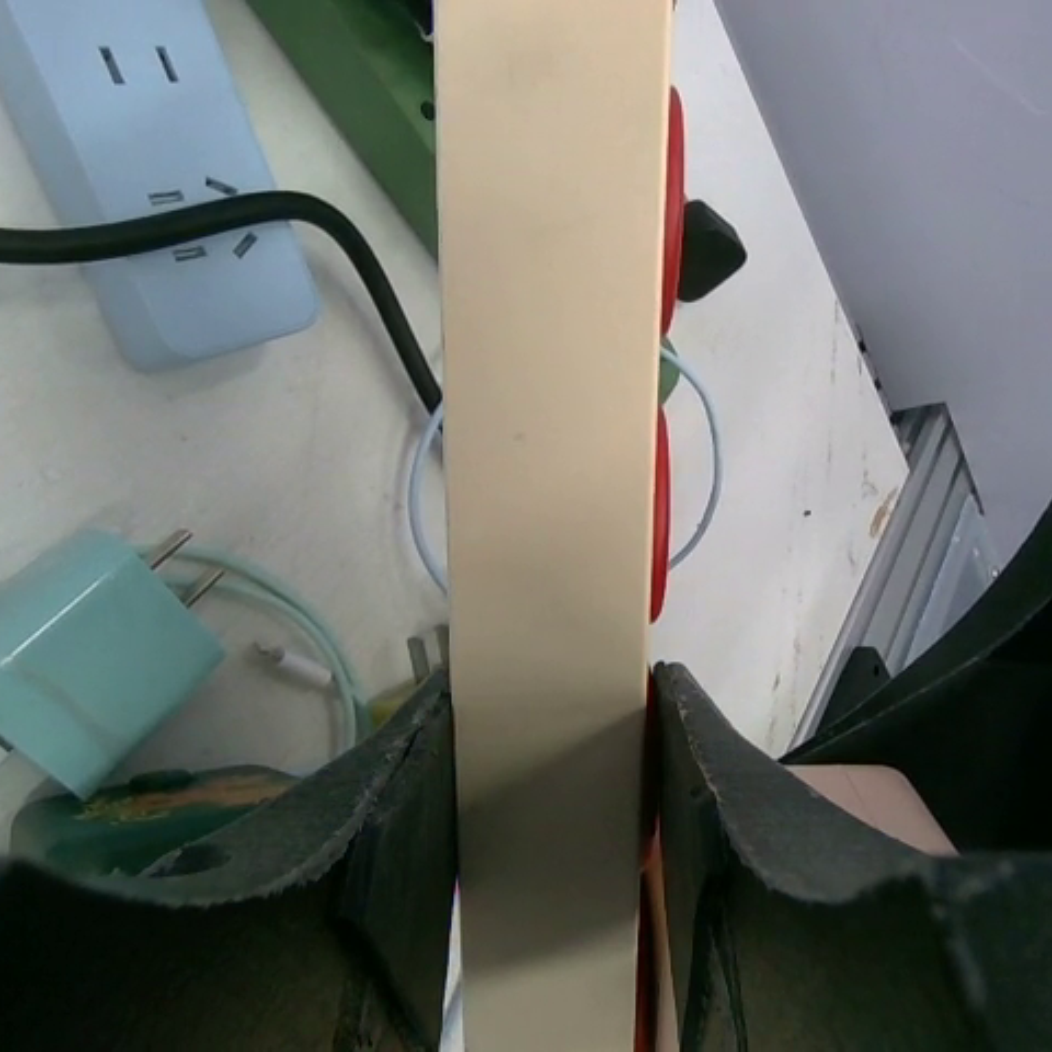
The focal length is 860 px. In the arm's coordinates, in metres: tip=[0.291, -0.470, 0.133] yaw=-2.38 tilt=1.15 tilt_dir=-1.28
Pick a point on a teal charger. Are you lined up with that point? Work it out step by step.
Teal charger: pixel (64, 658)
Spot straight below the gripper: (261, 653)
Error right in the picture ≈ -0.054 m
Error up in the picture ≈ 0.001 m
Picture right, in the arm's axes = (cos(yaw), sin(yaw)) = (cos(-2.38), sin(-2.38)) = (-0.724, -0.690)
Picture up, in the arm's axes = (-sin(yaw), cos(yaw)) = (0.690, -0.724)
Move = error right · picture right + error up · picture up = -0.054 · (-0.724, -0.690) + 0.001 · (0.690, -0.724) = (0.040, 0.037) m
Goal = tip + move = (0.291, -0.470) + (0.040, 0.037) = (0.331, -0.433) m
Length of the move = √(0.040² + 0.037²) = 0.054 m
Lined up (within 0.02 m)? 0.054 ≥ 0.02, so no
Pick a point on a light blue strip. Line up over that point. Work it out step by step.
Light blue strip: pixel (141, 176)
Spot straight below the gripper: (261, 653)
Error right in the picture ≈ -0.046 m
Error up in the picture ≈ 0.108 m
Picture right, in the arm's axes = (cos(yaw), sin(yaw)) = (cos(-2.38), sin(-2.38)) = (-0.724, -0.690)
Picture up, in the arm's axes = (-sin(yaw), cos(yaw)) = (0.690, -0.724)
Move = error right · picture right + error up · picture up = -0.046 · (-0.724, -0.690) + 0.108 · (0.690, -0.724) = (0.108, -0.046) m
Goal = tip + move = (0.291, -0.470) + (0.108, -0.046) = (0.399, -0.516) m
Length of the move = √(0.108² + (-0.046)²) = 0.117 m
Lined up to begin with (within 0.02 m)? 0.117 ≥ 0.02, so no
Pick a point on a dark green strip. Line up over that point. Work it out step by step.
Dark green strip: pixel (349, 90)
Spot straight below the gripper: (261, 653)
Error right in the picture ≈ 0.010 m
Error up in the picture ≈ 0.161 m
Picture right, in the arm's axes = (cos(yaw), sin(yaw)) = (cos(-2.38), sin(-2.38)) = (-0.724, -0.690)
Picture up, in the arm's axes = (-sin(yaw), cos(yaw)) = (0.690, -0.724)
Move = error right · picture right + error up · picture up = 0.010 · (-0.724, -0.690) + 0.161 · (0.690, -0.724) = (0.104, -0.123) m
Goal = tip + move = (0.291, -0.470) + (0.104, -0.123) = (0.395, -0.593) m
Length of the move = √(0.104² + (-0.123)²) = 0.161 m
Lined up to begin with (within 0.02 m)? 0.161 ≥ 0.02, so no
